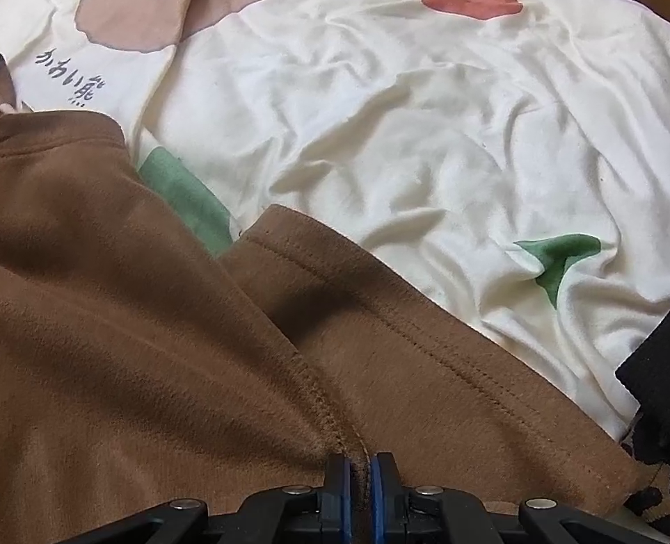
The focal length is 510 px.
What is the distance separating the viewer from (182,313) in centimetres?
16.9

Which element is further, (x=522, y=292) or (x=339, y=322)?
(x=522, y=292)

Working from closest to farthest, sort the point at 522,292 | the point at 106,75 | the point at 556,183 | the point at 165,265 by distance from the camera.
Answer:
the point at 165,265, the point at 522,292, the point at 556,183, the point at 106,75

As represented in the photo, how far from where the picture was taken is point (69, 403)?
15.4 centimetres

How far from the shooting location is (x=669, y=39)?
304mm

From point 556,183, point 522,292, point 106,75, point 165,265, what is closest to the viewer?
point 165,265

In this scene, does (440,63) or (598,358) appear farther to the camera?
(440,63)

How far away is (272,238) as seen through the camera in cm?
19.4

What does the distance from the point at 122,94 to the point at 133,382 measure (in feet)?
0.710

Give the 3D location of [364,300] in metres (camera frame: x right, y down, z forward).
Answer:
(0.010, 0.010, 0.184)

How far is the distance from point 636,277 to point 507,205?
75mm

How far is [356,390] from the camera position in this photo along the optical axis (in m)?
0.169

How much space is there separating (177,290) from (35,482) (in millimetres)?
82

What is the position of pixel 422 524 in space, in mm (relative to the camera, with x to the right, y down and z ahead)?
(16, 47, 88)

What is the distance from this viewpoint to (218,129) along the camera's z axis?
274 millimetres

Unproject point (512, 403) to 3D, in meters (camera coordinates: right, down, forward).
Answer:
(0.058, 0.042, 0.159)

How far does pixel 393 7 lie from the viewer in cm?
35.1

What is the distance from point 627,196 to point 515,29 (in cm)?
16.9

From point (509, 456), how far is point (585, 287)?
0.103 meters

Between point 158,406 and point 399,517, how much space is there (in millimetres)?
91

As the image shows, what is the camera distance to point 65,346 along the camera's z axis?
0.156 m

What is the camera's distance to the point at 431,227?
240 millimetres

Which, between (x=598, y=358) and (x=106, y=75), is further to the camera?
(x=106, y=75)
